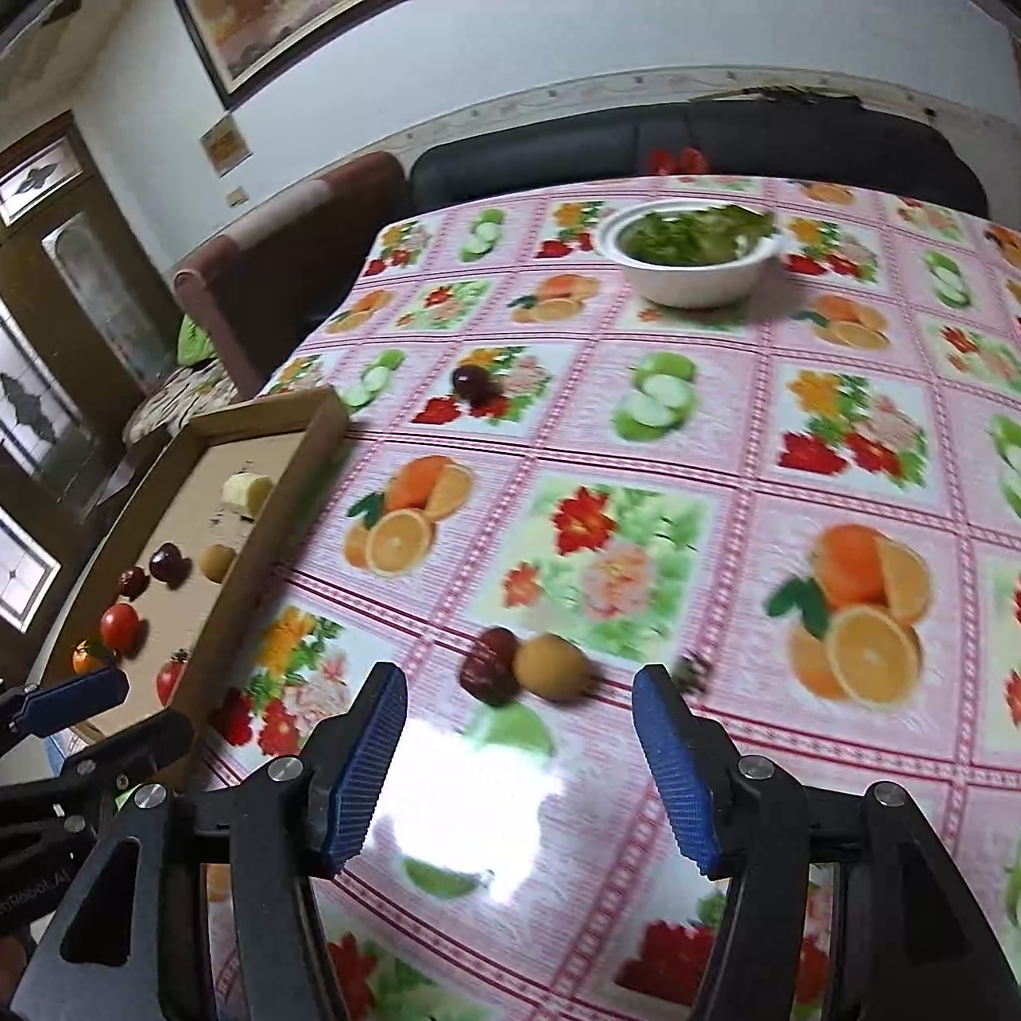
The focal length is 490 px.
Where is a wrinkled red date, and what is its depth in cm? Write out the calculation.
Location: (490, 666)
Edges: (477, 699), (513, 633)
Span in the image = √((513 − 477)² + (699 − 633)²) = 75 px
Real span ≈ 3.1 cm
Distance = focal length × real span ÷ span in the image = 490 × 3.1 ÷ 75 = 20.3 cm
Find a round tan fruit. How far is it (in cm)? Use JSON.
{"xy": [552, 666], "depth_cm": 18.0}
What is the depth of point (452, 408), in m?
0.335
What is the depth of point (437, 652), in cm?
22.2
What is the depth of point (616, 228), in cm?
34.0
